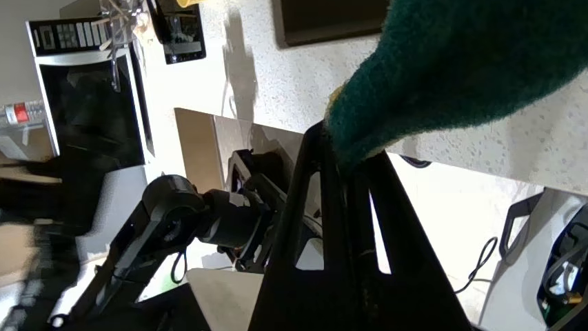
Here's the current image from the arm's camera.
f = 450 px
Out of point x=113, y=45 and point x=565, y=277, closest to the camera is point x=565, y=277.
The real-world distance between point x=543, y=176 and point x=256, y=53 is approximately 41.7 centimetres.
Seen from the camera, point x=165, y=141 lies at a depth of 137.7 centimetres.
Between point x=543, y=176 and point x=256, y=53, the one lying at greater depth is point x=256, y=53.
